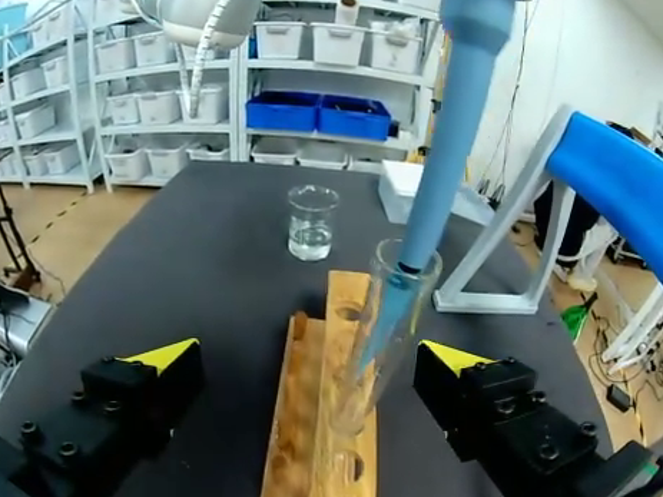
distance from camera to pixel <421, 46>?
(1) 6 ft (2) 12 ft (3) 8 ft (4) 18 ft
(1) 6 ft
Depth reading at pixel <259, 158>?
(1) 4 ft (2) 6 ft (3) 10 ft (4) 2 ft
(2) 6 ft
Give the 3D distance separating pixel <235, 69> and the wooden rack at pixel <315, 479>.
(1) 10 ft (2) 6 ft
(2) 6 ft
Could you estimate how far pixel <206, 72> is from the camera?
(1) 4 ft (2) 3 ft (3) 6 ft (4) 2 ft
(3) 6 ft
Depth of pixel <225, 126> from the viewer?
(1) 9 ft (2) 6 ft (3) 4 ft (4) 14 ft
(2) 6 ft
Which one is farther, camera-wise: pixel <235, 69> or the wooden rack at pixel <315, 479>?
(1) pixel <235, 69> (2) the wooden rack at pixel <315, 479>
(1) pixel <235, 69>
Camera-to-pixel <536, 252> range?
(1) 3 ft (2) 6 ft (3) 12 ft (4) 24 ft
(2) 6 ft
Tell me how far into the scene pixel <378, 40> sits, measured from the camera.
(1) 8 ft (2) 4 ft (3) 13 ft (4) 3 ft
(2) 4 ft
